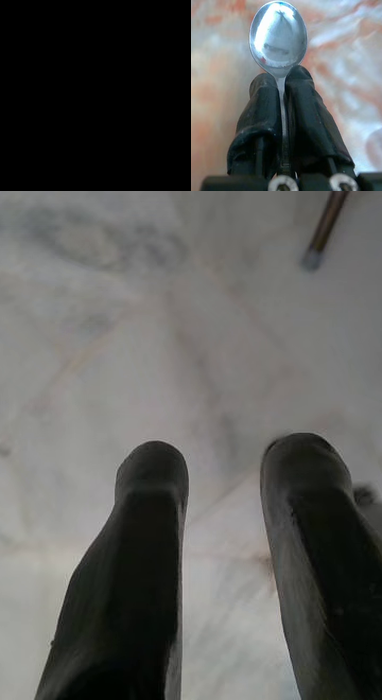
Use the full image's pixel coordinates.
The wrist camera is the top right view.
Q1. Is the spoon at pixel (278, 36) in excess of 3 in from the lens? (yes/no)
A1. yes

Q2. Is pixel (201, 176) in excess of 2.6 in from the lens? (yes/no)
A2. yes

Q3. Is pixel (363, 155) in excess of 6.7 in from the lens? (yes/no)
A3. no

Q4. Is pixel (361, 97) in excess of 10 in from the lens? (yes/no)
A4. no

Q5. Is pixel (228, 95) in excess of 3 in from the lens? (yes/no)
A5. yes

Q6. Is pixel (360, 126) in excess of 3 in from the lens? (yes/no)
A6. yes

